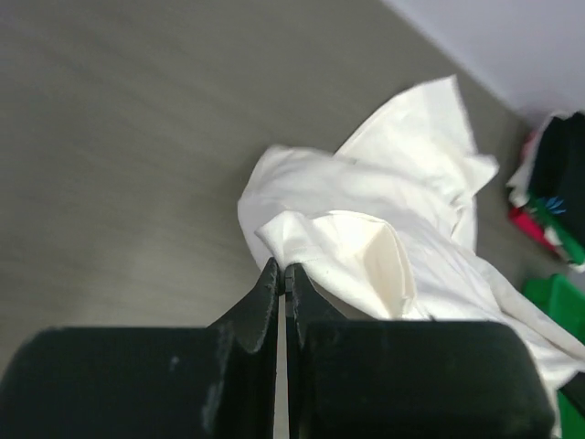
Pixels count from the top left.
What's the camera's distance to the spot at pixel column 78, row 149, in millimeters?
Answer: 371 millimeters.
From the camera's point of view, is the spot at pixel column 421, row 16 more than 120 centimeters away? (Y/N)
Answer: N.
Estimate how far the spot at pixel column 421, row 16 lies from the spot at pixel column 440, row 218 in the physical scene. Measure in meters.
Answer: 0.345 meters.
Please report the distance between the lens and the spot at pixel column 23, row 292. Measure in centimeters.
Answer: 33.7 centimeters.
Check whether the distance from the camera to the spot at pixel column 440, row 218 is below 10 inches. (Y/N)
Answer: N.
